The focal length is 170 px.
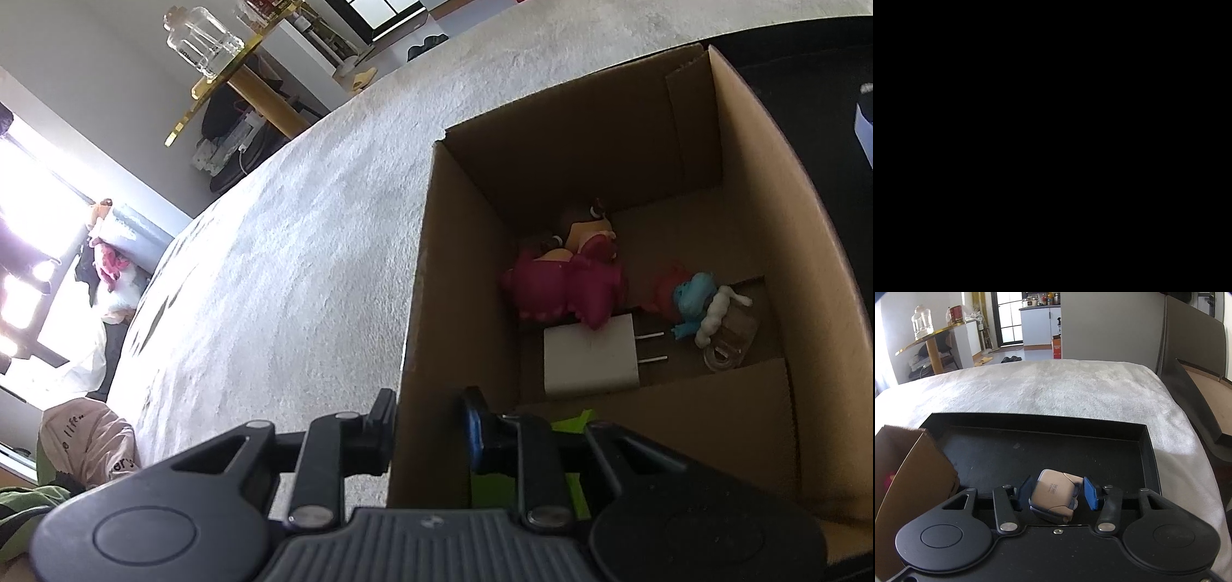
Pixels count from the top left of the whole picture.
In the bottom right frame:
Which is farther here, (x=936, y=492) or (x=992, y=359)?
(x=992, y=359)

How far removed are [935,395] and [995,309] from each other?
9.197ft

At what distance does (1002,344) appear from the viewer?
263.6 centimetres

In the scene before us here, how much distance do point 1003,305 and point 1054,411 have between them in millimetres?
3042

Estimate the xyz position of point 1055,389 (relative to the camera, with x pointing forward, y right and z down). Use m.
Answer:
(0.371, -0.006, -0.112)

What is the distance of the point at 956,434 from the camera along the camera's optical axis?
0.831ft

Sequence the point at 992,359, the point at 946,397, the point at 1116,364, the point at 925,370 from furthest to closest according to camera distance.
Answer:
the point at 992,359 → the point at 925,370 → the point at 1116,364 → the point at 946,397

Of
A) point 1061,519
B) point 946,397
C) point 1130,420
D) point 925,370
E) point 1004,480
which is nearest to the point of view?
point 1061,519

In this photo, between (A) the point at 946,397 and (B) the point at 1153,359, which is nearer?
(A) the point at 946,397

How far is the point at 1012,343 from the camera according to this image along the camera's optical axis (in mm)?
2622

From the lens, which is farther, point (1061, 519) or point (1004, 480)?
point (1004, 480)

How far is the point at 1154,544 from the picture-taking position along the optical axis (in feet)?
0.137

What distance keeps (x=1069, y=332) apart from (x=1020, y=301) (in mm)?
1851

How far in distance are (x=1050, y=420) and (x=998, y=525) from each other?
0.183m

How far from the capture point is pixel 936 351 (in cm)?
74.0

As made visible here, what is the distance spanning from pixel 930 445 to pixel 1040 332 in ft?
8.213

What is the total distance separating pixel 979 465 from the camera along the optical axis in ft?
0.675

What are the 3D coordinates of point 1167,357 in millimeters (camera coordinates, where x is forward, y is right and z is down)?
(456, 394, -297)

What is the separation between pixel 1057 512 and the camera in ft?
0.356

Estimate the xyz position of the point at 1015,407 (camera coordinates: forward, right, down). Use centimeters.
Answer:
(32.7, -8.7, -6.6)

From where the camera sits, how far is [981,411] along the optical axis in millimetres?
324

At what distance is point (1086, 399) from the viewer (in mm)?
330

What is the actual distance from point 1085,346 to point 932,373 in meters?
1.336
